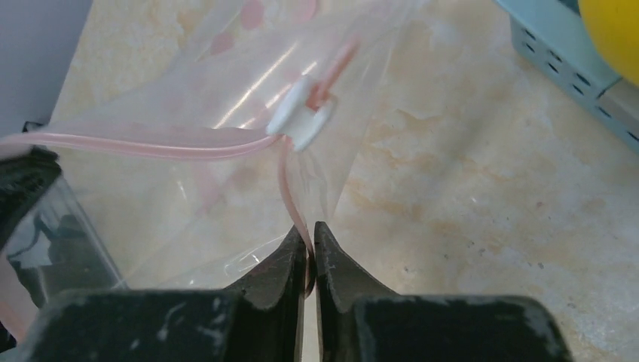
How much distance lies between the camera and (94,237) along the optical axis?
0.398 m

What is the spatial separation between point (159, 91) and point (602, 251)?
1.254 ft

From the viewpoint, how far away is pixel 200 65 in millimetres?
312

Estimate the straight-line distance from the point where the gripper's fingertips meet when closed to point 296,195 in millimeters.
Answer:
105

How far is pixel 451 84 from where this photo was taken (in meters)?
0.196

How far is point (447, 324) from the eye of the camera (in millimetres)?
32

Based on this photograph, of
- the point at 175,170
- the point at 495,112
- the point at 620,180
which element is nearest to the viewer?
the point at 620,180

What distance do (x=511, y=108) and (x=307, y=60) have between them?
0.486ft

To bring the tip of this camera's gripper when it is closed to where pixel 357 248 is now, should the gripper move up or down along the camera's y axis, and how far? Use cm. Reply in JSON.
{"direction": "down", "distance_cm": 2.4}

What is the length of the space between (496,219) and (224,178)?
21.6cm

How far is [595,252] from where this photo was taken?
15.8cm

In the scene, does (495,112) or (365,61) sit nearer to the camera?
(495,112)

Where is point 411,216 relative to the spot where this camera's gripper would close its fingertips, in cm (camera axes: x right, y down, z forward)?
(6.2, 0.1, 5.5)

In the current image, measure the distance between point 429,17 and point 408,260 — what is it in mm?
153

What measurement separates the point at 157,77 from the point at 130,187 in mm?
127

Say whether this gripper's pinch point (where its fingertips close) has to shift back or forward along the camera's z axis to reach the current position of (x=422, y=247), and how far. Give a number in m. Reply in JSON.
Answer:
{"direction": "forward", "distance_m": 0.051}

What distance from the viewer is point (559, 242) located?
0.165 m

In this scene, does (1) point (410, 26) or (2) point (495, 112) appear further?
(1) point (410, 26)

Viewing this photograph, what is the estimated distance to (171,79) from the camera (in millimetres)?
333

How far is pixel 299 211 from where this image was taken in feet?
0.820

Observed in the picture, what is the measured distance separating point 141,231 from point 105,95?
181mm

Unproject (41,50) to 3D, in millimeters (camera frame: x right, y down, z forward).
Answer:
(-408, -195, 471)

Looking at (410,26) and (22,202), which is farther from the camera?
(410,26)

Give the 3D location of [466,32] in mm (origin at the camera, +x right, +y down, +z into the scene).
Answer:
(87, -90, 193)

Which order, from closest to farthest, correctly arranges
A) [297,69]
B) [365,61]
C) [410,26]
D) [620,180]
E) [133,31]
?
1. [620,180]
2. [410,26]
3. [365,61]
4. [297,69]
5. [133,31]

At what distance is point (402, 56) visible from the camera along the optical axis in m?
0.211

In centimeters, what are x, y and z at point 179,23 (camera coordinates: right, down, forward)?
(-14.3, -16.3, 33.1)
